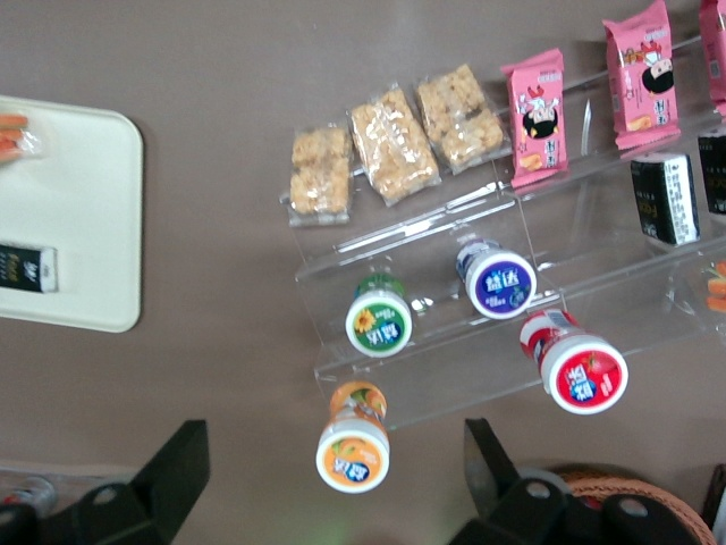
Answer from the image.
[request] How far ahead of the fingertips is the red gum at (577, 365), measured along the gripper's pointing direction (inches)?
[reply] 5.7 inches.
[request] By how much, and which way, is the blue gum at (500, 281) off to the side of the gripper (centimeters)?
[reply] 11.6 centimeters to the right.
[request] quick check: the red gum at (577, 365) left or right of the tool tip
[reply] Right.
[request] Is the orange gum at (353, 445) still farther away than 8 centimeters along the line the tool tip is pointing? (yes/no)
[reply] Yes.
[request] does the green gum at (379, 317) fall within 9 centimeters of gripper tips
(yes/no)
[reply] No.
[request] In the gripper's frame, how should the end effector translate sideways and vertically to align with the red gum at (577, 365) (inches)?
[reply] 6.1 inches to the right, then 1.2 inches down.
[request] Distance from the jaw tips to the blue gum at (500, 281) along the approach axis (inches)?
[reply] 8.0 inches.
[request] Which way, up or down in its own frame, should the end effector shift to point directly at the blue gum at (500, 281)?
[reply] Up.
